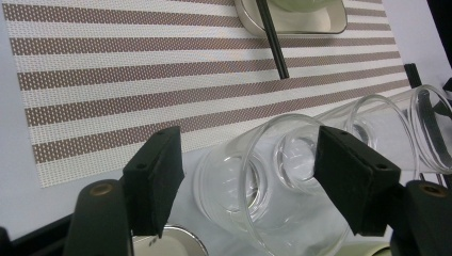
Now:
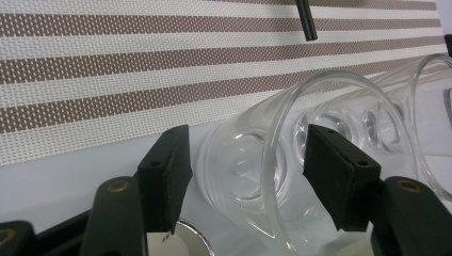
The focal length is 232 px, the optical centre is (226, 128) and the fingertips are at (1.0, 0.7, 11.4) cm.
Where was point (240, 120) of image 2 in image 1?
[229, 145]
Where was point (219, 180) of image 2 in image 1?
[211, 195]
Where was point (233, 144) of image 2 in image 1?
[223, 165]
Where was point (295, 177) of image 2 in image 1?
[275, 192]
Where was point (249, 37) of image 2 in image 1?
[234, 77]
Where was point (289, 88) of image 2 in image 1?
[270, 117]
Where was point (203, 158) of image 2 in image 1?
[198, 177]
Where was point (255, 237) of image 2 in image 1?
[245, 241]
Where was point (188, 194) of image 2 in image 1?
[185, 205]
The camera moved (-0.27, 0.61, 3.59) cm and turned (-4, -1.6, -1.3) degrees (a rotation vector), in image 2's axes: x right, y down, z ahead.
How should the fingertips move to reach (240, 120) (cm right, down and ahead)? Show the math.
Match in image 1: (229, 145)
Lens distortion: small
Without the rotation = (229, 145) rotated by (4, 1.6, 1.3) degrees = (235, 129)
Parallax in y = 129 − 120 = 9 px, too small to triangulate
Depth by eye ≈ 15.8 cm
Right of the camera = (x − centre x) × depth ÷ focal length = (240 − 226) × 15.8 ÷ 232 = 1.0 cm
Down from the camera = (y − centre y) × depth ÷ focal length = (120 − 128) × 15.8 ÷ 232 = -0.5 cm
From the fingertips = (right, down, depth) − fingertips = (1.0, -0.5, 15.8) − (1.0, 0.7, 11.4) = (0.0, -1.2, 4.4) cm
Between the fingers? no
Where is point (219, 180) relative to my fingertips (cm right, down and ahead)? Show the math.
Match in image 1: (211, 195)
Lens distortion: small
Without the rotation = (211, 195) rotated by (4, 1.6, 1.3) degrees = (216, 177)
Parallax in x = 216 − 219 = -3 px, too small to triangulate
Depth by eye ≈ 14.7 cm
Right of the camera = (x − centre x) × depth ÷ focal length = (219 − 226) × 14.7 ÷ 232 = -0.4 cm
Down from the camera = (y − centre y) × depth ÷ focal length = (180 − 128) × 14.7 ÷ 232 = 3.3 cm
From the fingertips = (right, down, depth) − fingertips = (-0.4, 3.3, 14.7) − (1.0, 0.7, 11.4) = (-1.4, 2.6, 3.3) cm
Between the fingers? no
